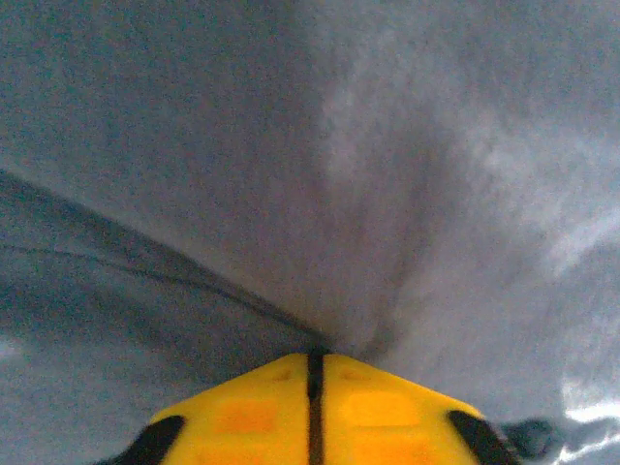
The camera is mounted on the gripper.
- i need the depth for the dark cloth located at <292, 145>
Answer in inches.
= 3.0
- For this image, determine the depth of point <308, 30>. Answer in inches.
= 2.6
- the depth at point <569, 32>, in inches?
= 2.8
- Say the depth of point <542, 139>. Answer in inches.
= 3.2
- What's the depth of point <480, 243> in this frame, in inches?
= 3.5
